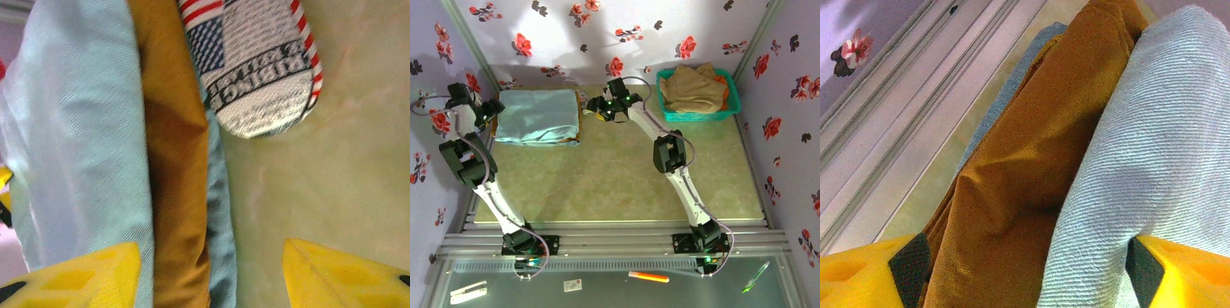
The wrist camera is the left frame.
Which way should you move, and how far in each direction, so you point directly at the trousers at (76,128)?
Answer:
left 6.9 cm; up 3.0 cm
Compute the left/right, up/down and forward/back components of the move to the red-striped printed label at (256,71), in the hand frame.
Answer:
right 2.2 cm; up 5.8 cm; forward 5.7 cm
In the direction the gripper is pointing, how far off is the trousers at (76,128)?
Answer:
5.3 cm
